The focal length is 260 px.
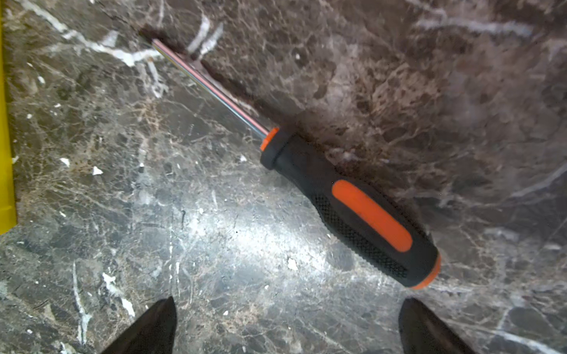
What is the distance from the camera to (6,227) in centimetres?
20.5

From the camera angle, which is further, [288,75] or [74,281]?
[74,281]

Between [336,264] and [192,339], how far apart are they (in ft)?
0.401

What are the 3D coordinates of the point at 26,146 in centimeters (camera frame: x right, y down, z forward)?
(-19.2, -2.2, 19.1)

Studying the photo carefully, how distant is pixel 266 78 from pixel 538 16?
12.4 cm

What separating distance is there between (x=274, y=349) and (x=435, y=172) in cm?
14.5

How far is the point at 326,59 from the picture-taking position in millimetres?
130

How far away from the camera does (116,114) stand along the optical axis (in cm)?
16.7

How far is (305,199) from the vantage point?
0.149 m

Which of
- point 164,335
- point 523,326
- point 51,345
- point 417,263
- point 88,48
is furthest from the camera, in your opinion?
point 51,345

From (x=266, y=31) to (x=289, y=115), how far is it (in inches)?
1.69

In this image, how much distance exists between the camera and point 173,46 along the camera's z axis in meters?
0.148

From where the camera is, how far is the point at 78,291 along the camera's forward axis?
0.210 meters

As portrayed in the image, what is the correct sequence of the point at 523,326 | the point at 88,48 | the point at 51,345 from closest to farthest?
the point at 523,326
the point at 88,48
the point at 51,345

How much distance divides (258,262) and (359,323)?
0.070 m

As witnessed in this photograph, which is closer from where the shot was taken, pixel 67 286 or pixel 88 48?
pixel 88 48

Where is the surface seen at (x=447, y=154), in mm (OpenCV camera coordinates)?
(82, -11, 127)

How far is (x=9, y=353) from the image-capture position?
251mm

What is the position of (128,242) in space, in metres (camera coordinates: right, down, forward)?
(-0.112, 0.044, 0.187)

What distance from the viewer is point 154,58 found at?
153mm

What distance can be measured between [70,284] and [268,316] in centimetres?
16.6

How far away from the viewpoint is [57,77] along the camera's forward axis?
171 mm

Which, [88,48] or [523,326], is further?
[88,48]
